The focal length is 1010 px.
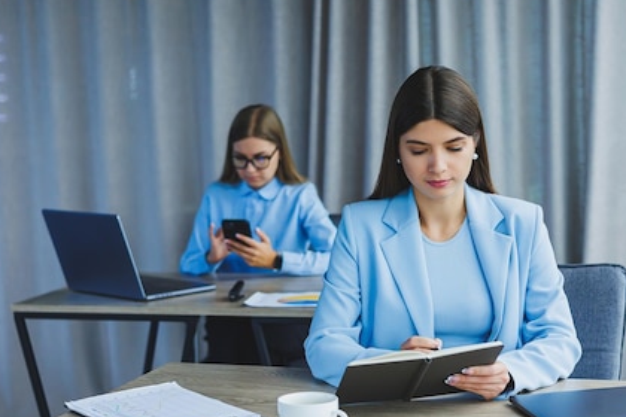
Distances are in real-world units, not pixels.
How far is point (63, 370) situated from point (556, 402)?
3.11 m

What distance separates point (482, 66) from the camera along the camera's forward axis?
143 inches

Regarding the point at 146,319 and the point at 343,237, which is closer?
the point at 343,237

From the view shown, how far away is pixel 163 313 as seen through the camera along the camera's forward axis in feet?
8.93

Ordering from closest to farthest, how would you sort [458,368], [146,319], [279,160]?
[458,368]
[146,319]
[279,160]

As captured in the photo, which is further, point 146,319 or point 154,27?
point 154,27

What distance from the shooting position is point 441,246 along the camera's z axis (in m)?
2.00

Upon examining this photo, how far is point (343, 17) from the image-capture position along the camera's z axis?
12.6 feet

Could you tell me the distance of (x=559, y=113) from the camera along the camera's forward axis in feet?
11.7

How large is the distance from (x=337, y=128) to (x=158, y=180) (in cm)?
80

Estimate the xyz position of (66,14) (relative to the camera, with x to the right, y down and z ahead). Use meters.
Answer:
(-1.02, -0.81, 4.25)

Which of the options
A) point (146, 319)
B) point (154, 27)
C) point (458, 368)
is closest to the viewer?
point (458, 368)

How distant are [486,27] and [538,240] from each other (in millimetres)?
1786

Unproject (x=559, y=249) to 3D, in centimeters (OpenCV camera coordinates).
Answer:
(89, 15, 361)

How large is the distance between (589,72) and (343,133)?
0.95m

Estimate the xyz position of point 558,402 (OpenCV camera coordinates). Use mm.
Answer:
(397, 315, 1608)

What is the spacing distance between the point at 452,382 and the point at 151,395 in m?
0.53

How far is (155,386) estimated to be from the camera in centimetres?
182

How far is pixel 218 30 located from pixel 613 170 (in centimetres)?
163

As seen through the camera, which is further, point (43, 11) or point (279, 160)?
point (43, 11)

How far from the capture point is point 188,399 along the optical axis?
1.72m

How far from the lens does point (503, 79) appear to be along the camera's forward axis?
3649 millimetres

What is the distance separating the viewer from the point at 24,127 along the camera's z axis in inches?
170
